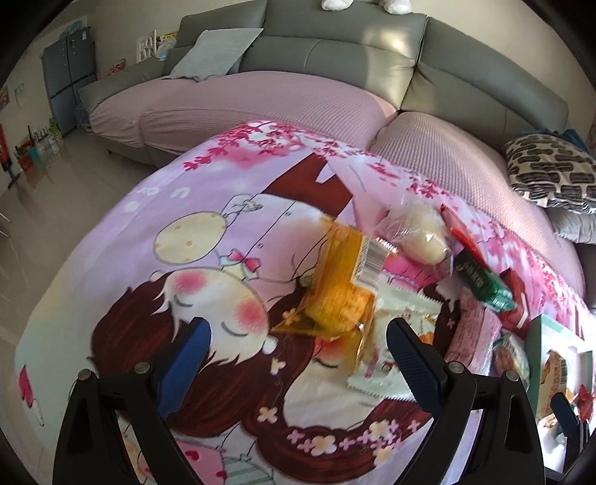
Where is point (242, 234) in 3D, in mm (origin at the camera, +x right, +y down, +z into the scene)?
(-47, -19, 194)

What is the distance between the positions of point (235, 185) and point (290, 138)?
145 mm

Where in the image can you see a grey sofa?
[335,52]

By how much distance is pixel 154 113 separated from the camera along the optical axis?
21.42 inches

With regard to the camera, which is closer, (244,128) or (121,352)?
(121,352)

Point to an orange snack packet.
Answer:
(341, 287)

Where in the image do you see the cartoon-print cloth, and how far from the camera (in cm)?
[209,231], 19.3 cm

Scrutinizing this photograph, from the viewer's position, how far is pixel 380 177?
28.5cm

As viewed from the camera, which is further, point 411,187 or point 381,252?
point 411,187

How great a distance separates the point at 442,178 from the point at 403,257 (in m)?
0.249

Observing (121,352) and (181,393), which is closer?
(181,393)

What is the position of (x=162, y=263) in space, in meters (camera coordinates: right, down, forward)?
(-0.116, 0.006, 0.173)

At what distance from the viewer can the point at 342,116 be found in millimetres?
458

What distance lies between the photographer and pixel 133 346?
133mm

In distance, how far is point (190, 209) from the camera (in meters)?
0.208

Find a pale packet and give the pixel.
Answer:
[384, 352]

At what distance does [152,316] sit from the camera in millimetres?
149

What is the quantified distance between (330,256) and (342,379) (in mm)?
90

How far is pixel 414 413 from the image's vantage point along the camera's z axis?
0.423 feet

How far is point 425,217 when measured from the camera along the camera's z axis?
0.608 feet

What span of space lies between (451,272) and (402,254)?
5.5 centimetres
